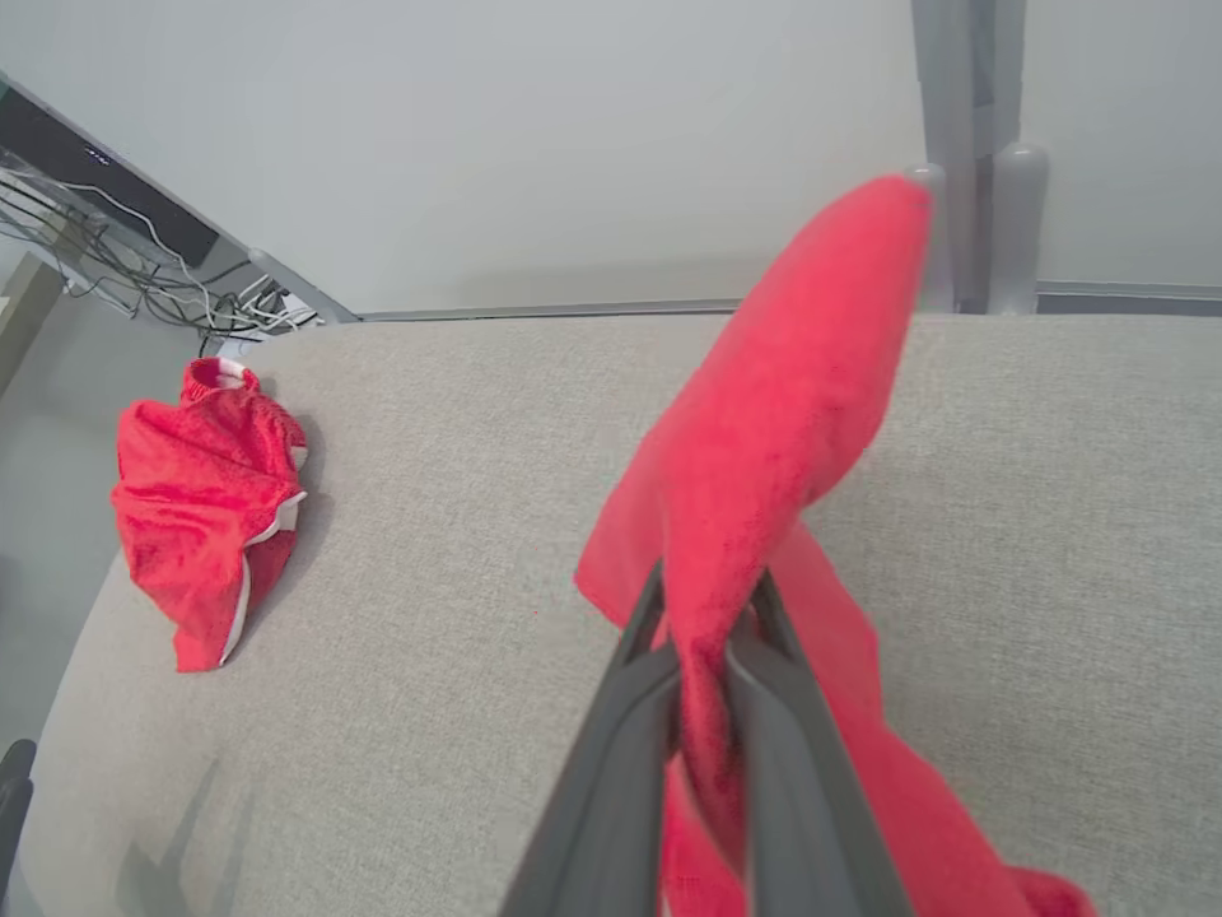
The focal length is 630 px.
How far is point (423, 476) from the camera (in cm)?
37.7
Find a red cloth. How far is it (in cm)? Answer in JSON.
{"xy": [210, 454], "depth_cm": 37.1}
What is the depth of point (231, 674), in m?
0.378
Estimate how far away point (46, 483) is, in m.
1.340
